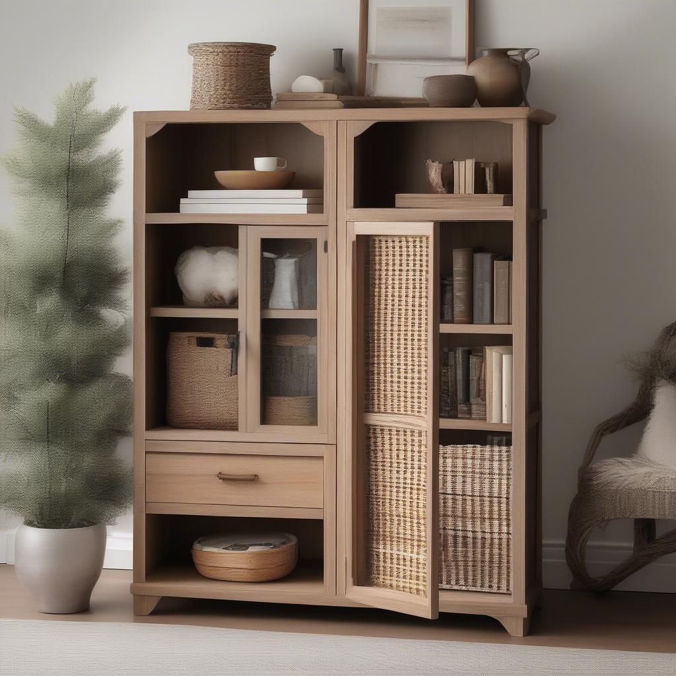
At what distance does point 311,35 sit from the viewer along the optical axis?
22.2 feet

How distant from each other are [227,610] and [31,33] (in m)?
2.40

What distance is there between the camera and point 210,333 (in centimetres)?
623

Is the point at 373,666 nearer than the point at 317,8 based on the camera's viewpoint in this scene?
Yes

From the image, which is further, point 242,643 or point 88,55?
point 88,55

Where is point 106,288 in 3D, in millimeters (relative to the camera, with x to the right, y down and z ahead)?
(-770, -164, 6210)

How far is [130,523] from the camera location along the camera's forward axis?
23.5 ft

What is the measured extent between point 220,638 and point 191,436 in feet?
2.35

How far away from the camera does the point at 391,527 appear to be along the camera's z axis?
5761 mm

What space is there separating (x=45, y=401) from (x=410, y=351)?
49.8 inches

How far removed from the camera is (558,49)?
655cm

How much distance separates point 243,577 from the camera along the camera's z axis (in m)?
6.10

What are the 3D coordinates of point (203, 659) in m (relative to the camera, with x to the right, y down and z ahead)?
(-0.39, 0.93, 5.39)

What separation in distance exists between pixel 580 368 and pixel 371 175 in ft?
3.38

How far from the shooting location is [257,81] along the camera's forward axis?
6136mm

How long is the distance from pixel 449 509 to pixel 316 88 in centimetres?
149

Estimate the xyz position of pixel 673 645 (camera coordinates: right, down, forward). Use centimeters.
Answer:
(102, 93, 565)

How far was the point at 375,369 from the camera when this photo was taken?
19.0 ft

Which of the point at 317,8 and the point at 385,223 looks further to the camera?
the point at 317,8

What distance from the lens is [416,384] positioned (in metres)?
5.62

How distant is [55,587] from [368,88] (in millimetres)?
2043
